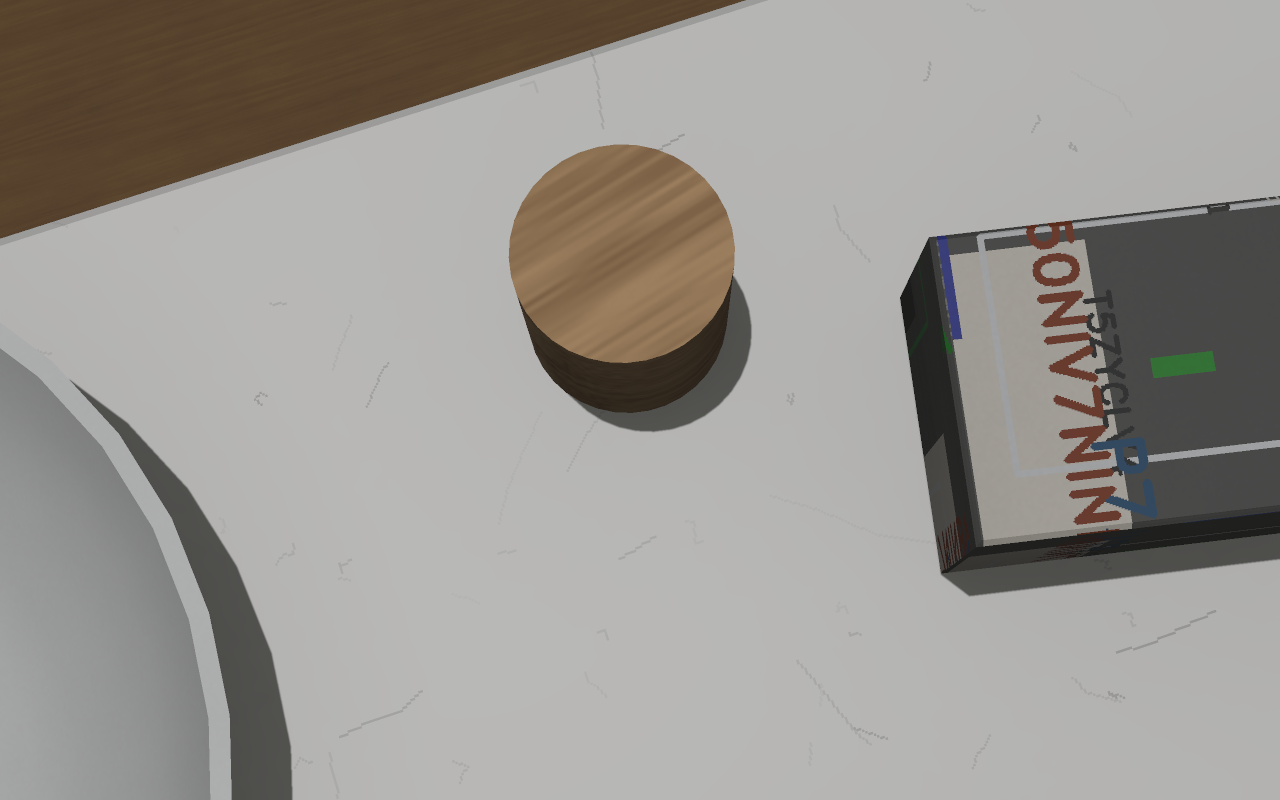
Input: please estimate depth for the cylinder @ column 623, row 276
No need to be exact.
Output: Along the camera's viewing axis, the cylinder @ column 623, row 276 is 276 mm out.
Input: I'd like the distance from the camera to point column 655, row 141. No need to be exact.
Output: The image puts point column 655, row 141 at a depth of 320 mm.
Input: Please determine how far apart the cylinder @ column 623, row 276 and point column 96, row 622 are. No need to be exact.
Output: The estimated distance from point column 96, row 622 to the cylinder @ column 623, row 276 is 97 mm.
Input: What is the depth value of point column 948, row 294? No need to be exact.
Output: Looking through the camera, point column 948, row 294 is about 276 mm away.
